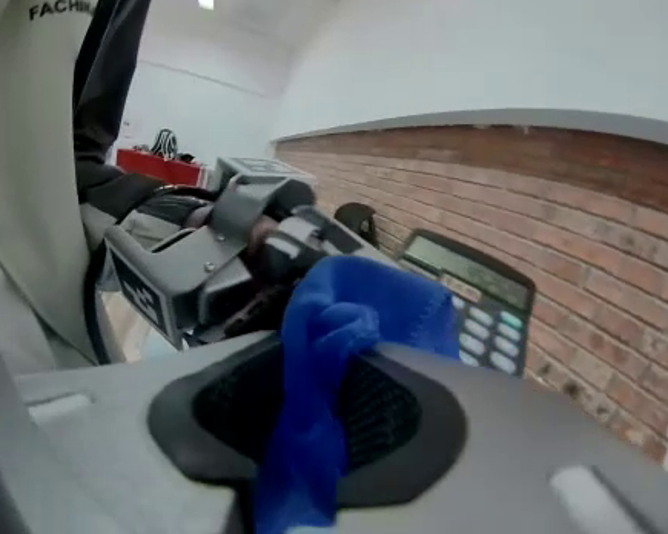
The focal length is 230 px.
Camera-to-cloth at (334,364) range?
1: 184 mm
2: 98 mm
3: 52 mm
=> 2
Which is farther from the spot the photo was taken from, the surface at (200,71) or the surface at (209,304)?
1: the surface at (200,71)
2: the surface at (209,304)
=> 1
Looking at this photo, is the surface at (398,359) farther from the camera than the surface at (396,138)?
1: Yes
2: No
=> 2
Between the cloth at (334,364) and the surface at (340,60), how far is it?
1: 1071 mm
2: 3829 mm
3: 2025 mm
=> 3
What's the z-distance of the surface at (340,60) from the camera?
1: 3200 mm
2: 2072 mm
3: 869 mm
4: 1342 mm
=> 4
